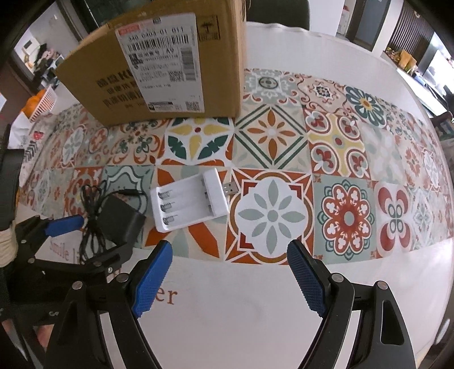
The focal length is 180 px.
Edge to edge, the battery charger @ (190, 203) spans 48 millimetres.
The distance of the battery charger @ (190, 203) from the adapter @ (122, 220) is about 75 millimetres.
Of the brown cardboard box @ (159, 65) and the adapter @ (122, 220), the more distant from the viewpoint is the adapter.
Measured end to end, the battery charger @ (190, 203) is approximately 91 millimetres.
